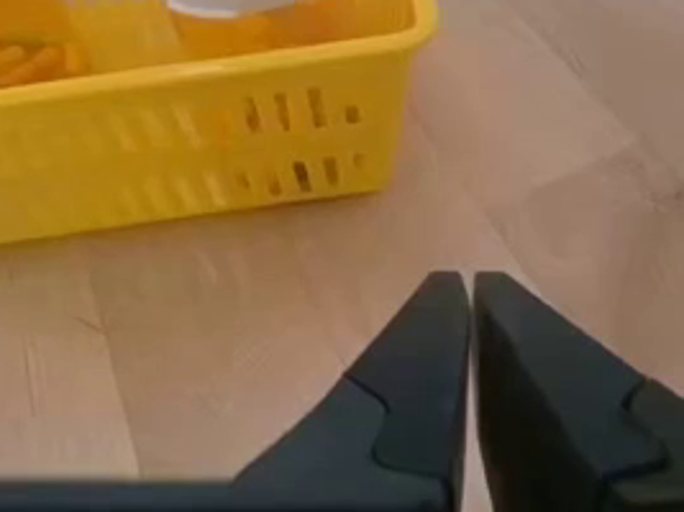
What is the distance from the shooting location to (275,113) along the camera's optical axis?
0.589 feet

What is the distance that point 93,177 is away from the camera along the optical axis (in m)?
0.194

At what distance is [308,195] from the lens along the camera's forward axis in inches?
8.29

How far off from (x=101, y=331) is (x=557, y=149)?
12.3 centimetres

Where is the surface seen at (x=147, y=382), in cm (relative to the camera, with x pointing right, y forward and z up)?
(-4.2, 19.0, -2.7)

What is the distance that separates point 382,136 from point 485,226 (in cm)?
3.6

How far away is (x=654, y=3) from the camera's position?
0.813ft

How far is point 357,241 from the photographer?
20.6 cm

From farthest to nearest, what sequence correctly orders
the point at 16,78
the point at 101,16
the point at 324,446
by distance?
the point at 101,16 → the point at 16,78 → the point at 324,446

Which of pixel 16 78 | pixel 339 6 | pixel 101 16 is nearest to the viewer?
pixel 339 6

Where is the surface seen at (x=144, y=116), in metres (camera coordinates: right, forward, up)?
(-0.042, 0.179, 0.030)

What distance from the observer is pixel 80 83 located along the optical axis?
0.170m

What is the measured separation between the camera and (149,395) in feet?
0.617

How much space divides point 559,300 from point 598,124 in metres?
0.059

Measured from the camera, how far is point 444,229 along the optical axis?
20.5 cm

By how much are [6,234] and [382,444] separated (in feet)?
0.549

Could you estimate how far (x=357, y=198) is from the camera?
215mm

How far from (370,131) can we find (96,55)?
11.4 centimetres

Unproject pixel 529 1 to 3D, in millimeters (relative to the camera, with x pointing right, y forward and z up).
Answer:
(59, 256, 81)

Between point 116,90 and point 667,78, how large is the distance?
0.494 feet

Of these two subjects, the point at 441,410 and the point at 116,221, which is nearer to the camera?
the point at 441,410

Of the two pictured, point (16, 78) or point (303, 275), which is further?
point (16, 78)

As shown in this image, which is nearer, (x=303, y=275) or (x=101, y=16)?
(x=303, y=275)
